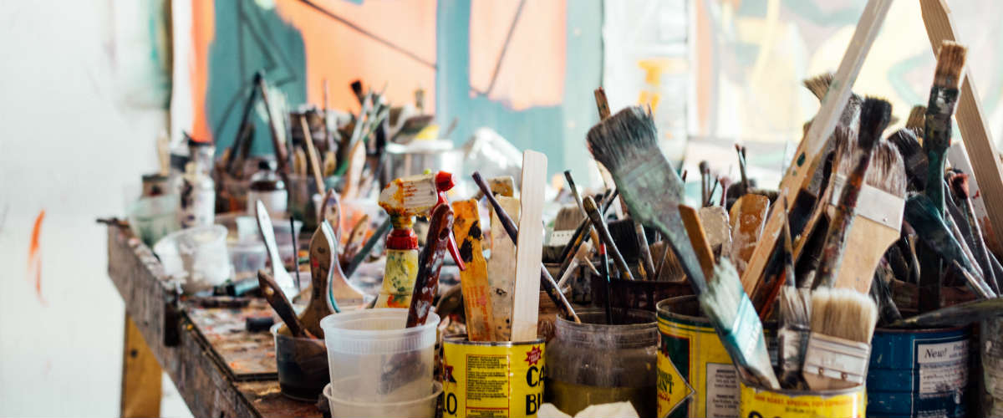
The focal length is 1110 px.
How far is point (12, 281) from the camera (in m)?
3.272
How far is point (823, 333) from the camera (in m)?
0.865
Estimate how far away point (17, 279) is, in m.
3.287
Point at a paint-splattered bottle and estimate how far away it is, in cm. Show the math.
Position in the image: (197, 186)
Edge pixels: (195, 226), (201, 141)
Size in pixels = sqrt((201 - 195)^2 + (226 - 141)^2) = 85 px
Real size ≈ 18.0 cm
Distance from the camera = focal length * real size / size in pixels = 1110 * 18.0 / 85 = 235.1 cm
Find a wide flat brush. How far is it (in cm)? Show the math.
Position in the image: (665, 216)
Edge pixels: (608, 119), (776, 387)
Size in pixels = sqrt((776 - 608)^2 + (387 - 119)^2) = 316 px
Real size ≈ 25.5 cm
Distance from the camera = focal length * real size / size in pixels = 1110 * 25.5 / 316 = 89.6 cm
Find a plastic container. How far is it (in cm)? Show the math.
Position in the image: (379, 355)
Edge pixels: (327, 345), (432, 364)
Size in pixels = sqrt((432 - 327)^2 + (364 - 345)^2) = 107 px
Real size ≈ 10.4 cm
Distance from the camera = focal length * real size / size in pixels = 1110 * 10.4 / 107 = 107.9 cm
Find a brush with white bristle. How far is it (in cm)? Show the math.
Position in the image: (838, 338)
Edge pixels: (831, 388), (847, 288)
Size in pixels = sqrt((847 - 831)^2 + (388 - 288)^2) = 101 px
Real size ≈ 7.9 cm
Distance from the camera = focal length * real size / size in pixels = 1110 * 7.9 / 101 = 86.8 cm
